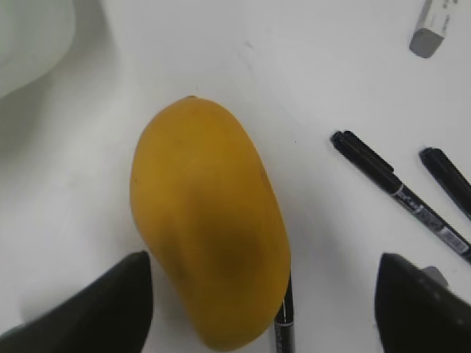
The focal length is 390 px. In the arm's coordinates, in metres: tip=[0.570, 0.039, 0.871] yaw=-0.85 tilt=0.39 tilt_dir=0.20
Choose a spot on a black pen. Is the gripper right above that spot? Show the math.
Black pen: at (348, 145)
Where the gripper would land: (242, 253)
Gap right in the picture ≈ 0.071 m
Gap up in the picture ≈ 0.046 m
Picture right, in the arm's axes = (cos(yaw), sin(yaw)) = (cos(-0.85), sin(-0.85)) = (0.660, -0.751)
Picture up, in the arm's axes = (-sin(yaw), cos(yaw)) = (0.751, 0.660)
Move = gap right * picture right + gap up * picture up = 0.071 * (0.660, -0.751) + 0.046 * (0.751, 0.660) = (0.081, -0.023) m
Target = tip + move = (0.570, 0.039) + (0.081, -0.023) = (0.651, 0.016) m
Distance to move = sqrt(0.081^2 + (-0.023)^2) = 0.084 m
Lined up (within 0.02 m)? 0.084 >= 0.02, so no
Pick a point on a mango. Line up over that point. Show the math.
Mango: at (207, 214)
Where the gripper would land: (242, 253)
Gap right in the picture ≈ -0.014 m
Gap up in the picture ≈ 0.016 m
Picture right, in the arm's axes = (cos(yaw), sin(yaw)) = (cos(-0.85), sin(-0.85)) = (0.660, -0.751)
Picture up, in the arm's axes = (-sin(yaw), cos(yaw)) = (0.751, 0.660)
Move = gap right * picture right + gap up * picture up = -0.014 * (0.660, -0.751) + 0.016 * (0.751, 0.660) = (0.003, 0.021) m
Target = tip + move = (0.570, 0.039) + (0.003, 0.021) = (0.573, 0.060) m
Distance to move = sqrt(0.003^2 + 0.021^2) = 0.021 m
Lined up before moving (within 0.02 m)? 0.021 >= 0.02, so no
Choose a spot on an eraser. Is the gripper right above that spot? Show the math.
Eraser: at (430, 35)
Where the gripper would land: (242, 253)
Gap right in the picture ≈ 0.122 m
Gap up in the picture ≈ 0.111 m
Picture right, in the arm's axes = (cos(yaw), sin(yaw)) = (cos(-0.85), sin(-0.85)) = (0.660, -0.751)
Picture up, in the arm's axes = (-sin(yaw), cos(yaw)) = (0.751, 0.660)
Move = gap right * picture right + gap up * picture up = 0.122 * (0.660, -0.751) + 0.111 * (0.751, 0.660) = (0.164, -0.018) m
Target = tip + move = (0.570, 0.039) + (0.164, -0.018) = (0.734, 0.021) m
Distance to move = sqrt(0.164^2 + (-0.018)^2) = 0.165 m
Lined up (within 0.02 m)? 0.165 >= 0.02, so no
